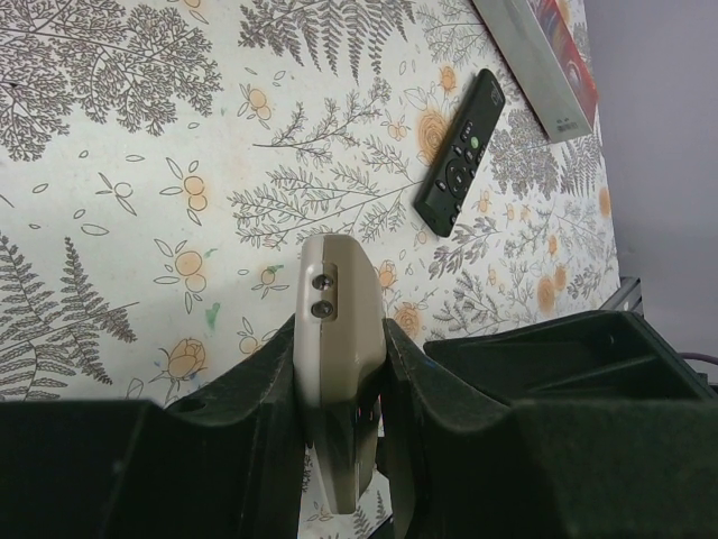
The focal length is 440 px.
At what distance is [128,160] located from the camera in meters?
0.19

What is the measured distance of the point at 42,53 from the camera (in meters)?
0.17

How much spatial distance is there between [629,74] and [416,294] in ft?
1.63

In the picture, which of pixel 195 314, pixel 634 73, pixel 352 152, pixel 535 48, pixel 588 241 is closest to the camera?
pixel 195 314

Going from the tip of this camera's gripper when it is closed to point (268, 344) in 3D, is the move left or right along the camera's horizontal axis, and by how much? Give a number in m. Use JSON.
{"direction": "left", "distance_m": 0.020}

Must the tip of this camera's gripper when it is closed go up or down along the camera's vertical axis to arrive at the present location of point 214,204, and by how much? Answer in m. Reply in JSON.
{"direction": "up", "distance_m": 0.051}

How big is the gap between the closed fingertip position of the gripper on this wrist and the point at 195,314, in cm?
9.0

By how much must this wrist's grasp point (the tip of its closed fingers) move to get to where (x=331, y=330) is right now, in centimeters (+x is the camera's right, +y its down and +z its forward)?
(-0.3, -0.5, -5.0)

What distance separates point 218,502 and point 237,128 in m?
0.20

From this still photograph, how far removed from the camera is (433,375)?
0.306 feet

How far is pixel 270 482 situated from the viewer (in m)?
0.07

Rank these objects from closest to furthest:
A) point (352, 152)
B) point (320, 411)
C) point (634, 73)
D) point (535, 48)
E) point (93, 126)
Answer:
point (320, 411) → point (93, 126) → point (352, 152) → point (535, 48) → point (634, 73)

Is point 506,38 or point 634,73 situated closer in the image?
point 506,38

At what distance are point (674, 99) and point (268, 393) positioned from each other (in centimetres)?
67.5

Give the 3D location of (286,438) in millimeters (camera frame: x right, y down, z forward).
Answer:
(-13, 34, 91)

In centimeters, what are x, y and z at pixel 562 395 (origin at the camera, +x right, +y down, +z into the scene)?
(7.1, 4.1, 14.7)

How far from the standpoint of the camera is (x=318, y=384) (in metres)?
0.10

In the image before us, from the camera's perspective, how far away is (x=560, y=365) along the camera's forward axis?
0.16 meters

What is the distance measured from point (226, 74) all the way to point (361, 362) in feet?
0.59

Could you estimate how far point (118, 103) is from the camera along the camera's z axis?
18.4cm

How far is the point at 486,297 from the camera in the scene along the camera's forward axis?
374mm

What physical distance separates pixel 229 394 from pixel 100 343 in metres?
0.12

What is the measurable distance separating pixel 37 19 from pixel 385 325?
6.89 inches

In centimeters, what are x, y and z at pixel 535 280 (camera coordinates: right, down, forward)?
(18.5, 0.7, 43.8)

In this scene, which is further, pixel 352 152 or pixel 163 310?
pixel 352 152

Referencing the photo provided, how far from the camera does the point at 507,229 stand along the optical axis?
401 mm

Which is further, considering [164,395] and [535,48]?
[535,48]
